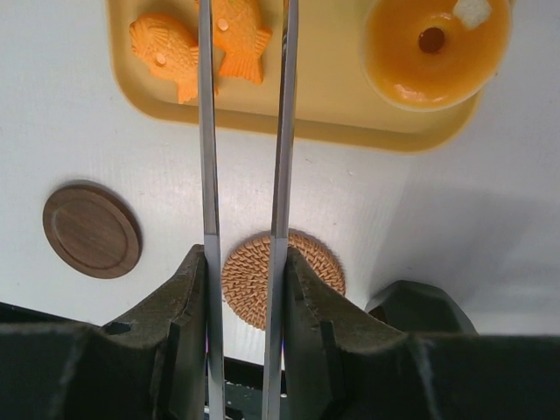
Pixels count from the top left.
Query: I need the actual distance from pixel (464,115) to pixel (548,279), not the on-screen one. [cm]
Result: 14 cm
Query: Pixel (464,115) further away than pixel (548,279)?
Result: No
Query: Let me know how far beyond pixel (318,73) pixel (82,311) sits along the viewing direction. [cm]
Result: 13 cm
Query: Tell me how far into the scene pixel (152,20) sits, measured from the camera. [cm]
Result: 21 cm
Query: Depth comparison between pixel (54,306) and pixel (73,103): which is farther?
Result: Pixel (54,306)
